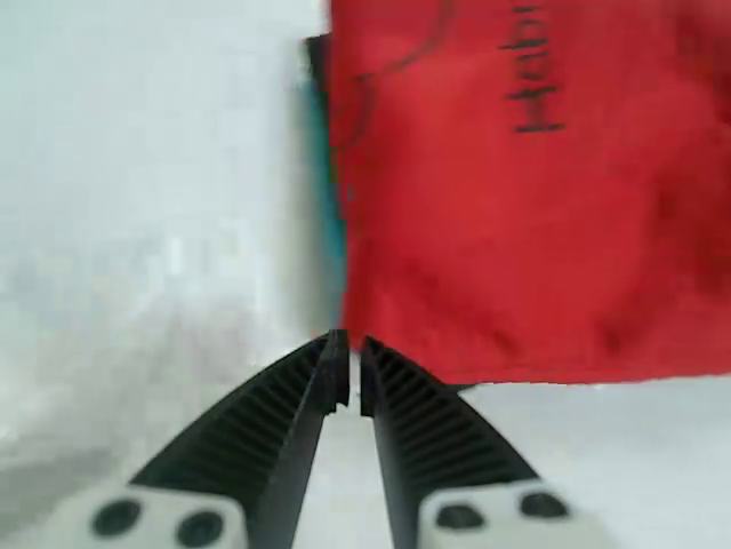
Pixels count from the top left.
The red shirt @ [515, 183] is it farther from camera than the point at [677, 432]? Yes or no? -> no
